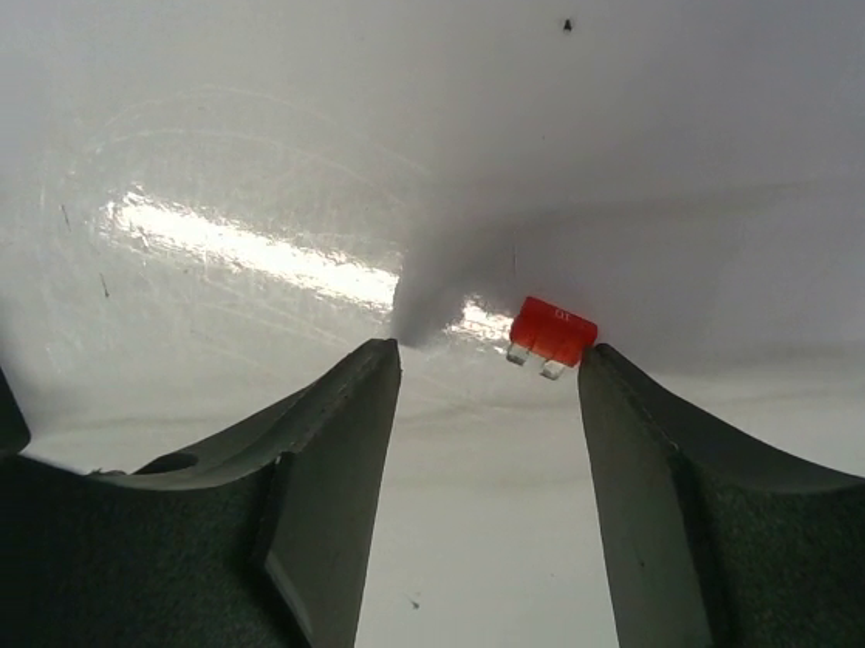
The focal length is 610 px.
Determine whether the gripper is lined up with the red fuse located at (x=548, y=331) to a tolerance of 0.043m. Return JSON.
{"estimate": true}

